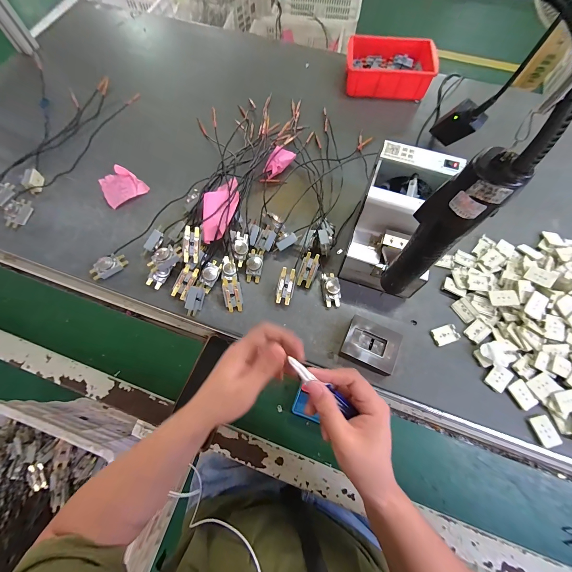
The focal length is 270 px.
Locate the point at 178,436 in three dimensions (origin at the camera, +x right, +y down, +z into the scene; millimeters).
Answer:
(-114, 159, 289)

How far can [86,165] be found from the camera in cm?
57.3

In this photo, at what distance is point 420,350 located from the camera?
0.432 meters

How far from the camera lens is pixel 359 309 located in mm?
461

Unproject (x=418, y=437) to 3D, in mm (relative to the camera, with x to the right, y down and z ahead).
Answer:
(204, 234, 422)

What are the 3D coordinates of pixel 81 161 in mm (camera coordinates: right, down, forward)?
(-430, -262, 576)

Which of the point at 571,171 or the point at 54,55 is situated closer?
the point at 571,171

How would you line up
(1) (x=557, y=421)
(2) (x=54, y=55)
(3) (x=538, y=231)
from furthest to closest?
(2) (x=54, y=55) > (3) (x=538, y=231) > (1) (x=557, y=421)

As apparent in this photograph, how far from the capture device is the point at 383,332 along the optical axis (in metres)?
0.423

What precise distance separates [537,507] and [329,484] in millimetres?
295

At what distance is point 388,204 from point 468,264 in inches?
8.62

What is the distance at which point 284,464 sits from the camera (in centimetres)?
40.4

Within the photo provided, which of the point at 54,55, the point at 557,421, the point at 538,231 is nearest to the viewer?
the point at 557,421

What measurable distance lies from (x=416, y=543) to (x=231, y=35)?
43.31 inches

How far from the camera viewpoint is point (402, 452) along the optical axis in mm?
420

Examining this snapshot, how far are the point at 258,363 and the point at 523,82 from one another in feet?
3.982

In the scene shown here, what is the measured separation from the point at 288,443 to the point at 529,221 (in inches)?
23.31

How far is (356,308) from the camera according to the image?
1.514 ft

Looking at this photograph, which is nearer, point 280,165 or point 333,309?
point 333,309

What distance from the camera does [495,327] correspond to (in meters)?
0.441

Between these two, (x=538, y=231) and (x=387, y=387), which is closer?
(x=387, y=387)

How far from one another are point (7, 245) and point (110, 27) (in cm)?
72.8

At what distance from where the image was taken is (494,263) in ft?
1.554
